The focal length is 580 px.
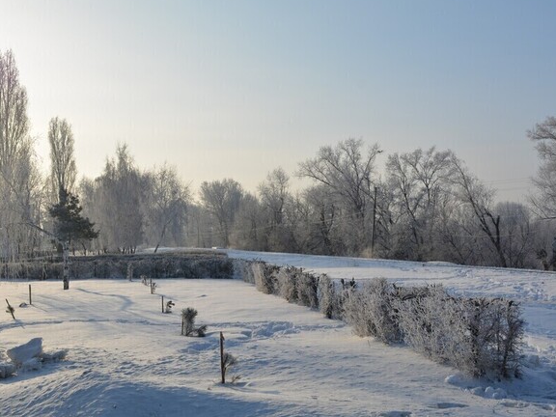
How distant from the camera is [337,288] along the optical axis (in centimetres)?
1744

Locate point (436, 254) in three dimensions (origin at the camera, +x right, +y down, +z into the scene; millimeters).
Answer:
(14137, 4083, 52157)

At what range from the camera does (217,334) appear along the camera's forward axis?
530 inches

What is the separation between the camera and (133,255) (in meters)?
45.9

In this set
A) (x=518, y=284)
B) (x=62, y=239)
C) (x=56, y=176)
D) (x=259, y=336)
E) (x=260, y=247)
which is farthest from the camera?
(x=260, y=247)

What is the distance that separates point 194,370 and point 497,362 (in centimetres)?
478

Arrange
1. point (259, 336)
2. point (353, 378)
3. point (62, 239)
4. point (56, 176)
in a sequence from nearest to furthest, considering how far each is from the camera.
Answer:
point (353, 378)
point (259, 336)
point (62, 239)
point (56, 176)

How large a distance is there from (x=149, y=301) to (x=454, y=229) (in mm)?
37683

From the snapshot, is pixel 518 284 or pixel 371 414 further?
pixel 518 284

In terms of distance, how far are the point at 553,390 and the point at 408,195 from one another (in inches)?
2035

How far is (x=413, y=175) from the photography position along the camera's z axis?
59.5 m

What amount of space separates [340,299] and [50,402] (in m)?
9.35

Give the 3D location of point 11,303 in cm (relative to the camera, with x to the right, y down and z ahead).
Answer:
(-1069, 381, 2313)

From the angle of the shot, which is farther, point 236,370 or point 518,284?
point 518,284

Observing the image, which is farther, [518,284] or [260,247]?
[260,247]

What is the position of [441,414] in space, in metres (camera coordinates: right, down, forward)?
(1.88, 2.36, 6.74)

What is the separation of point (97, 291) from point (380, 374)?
21025mm

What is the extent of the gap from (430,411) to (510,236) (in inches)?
1785

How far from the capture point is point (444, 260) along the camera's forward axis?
51296 millimetres

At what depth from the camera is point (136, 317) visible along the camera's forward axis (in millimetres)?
17489

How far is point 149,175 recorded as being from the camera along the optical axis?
202ft

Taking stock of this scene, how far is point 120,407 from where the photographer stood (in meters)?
7.02

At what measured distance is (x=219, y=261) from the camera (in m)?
36.4
